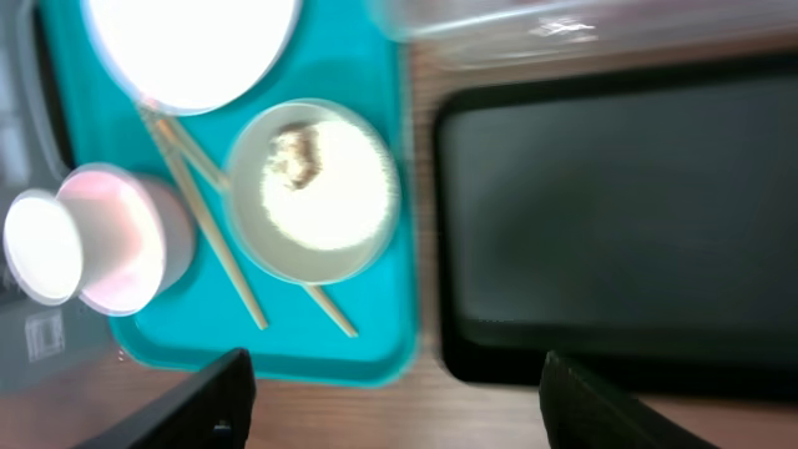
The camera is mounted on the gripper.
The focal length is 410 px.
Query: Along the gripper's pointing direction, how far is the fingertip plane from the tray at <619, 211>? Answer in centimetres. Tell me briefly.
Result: Approx. 16.2 centimeters.
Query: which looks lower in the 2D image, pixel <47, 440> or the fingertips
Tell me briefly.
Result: In the 2D image, pixel <47, 440> appears lower than the fingertips.
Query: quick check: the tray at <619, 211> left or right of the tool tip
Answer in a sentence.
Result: The answer is right.
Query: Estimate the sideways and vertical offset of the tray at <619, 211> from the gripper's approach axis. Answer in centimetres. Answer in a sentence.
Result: The gripper should go 13.9 centimeters right and 2.7 centimeters down.
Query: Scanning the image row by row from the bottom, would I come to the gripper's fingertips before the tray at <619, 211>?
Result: Yes.
